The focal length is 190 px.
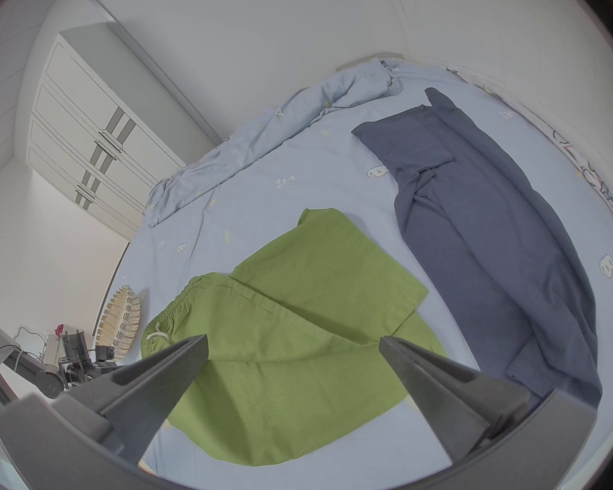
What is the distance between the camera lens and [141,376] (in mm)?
41

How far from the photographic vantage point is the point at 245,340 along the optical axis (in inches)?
9.23

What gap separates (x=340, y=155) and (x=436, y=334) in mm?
397

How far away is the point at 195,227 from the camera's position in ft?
1.839

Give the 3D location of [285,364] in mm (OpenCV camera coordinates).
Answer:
(-25, 156, 220)

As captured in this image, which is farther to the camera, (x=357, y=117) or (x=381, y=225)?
(x=357, y=117)

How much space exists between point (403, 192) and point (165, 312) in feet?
1.731

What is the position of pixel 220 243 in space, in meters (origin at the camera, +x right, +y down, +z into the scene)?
(-0.212, -0.004, 0.437)

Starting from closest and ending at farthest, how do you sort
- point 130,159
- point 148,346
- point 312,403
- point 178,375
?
1. point 178,375
2. point 312,403
3. point 148,346
4. point 130,159

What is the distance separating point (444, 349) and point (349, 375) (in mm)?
107

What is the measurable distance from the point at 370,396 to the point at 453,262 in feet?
0.600

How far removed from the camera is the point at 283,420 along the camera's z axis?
178 mm

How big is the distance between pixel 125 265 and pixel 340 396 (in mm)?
1240

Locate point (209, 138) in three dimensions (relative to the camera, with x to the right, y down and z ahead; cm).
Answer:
(-85.6, -96.4, 142.2)

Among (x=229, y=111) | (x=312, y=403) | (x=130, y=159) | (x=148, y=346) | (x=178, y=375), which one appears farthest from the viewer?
(x=229, y=111)

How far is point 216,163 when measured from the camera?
682 millimetres

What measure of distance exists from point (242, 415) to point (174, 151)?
4.823 ft

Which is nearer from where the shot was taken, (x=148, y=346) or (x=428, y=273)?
(x=428, y=273)

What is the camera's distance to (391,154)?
1.067ft

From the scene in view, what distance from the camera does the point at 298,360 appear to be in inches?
8.54

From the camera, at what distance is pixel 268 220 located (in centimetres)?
40.2

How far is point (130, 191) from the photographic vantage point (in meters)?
1.215
